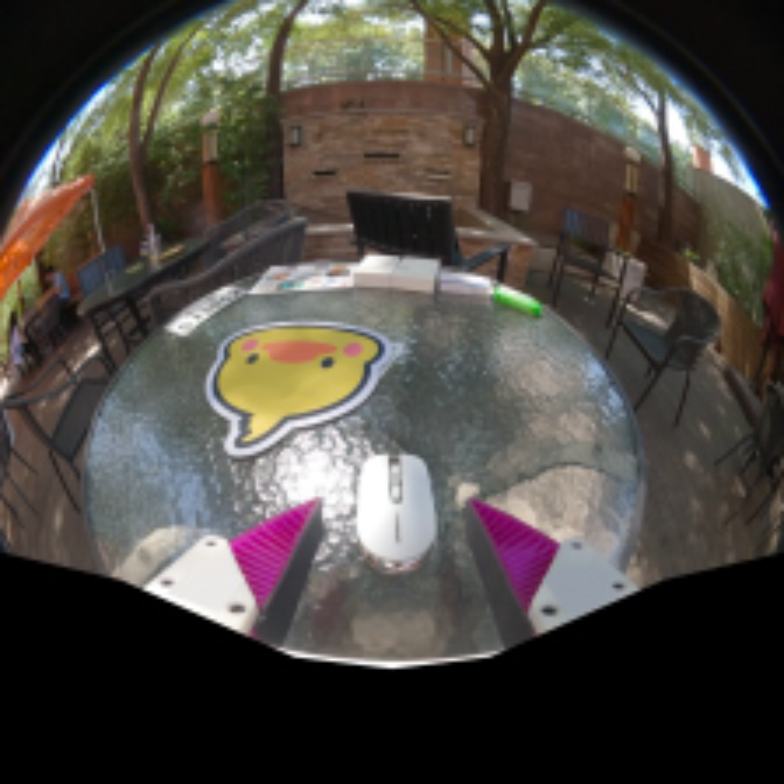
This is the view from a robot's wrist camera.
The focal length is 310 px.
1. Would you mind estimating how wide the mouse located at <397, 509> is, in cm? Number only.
5.3
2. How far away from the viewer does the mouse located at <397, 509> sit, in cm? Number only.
20.8
